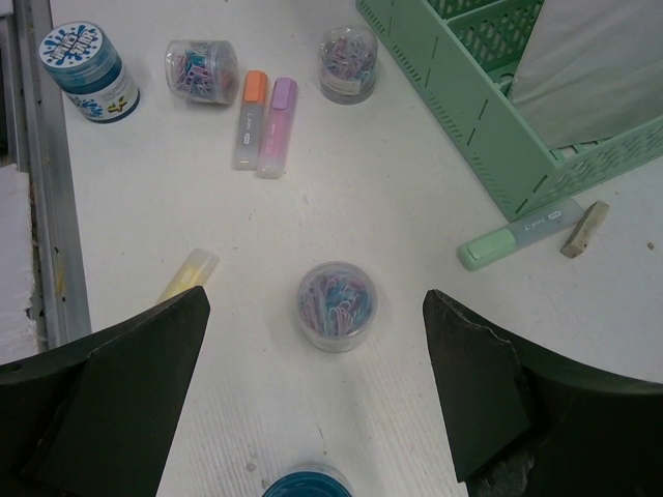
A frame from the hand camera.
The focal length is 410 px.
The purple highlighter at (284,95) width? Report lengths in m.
0.024 meters
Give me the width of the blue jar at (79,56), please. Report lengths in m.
0.063 meters or so.
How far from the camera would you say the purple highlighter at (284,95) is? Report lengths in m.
Approximately 0.409 meters.
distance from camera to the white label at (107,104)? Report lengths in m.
The white label at (107,104) sits about 0.403 meters away.
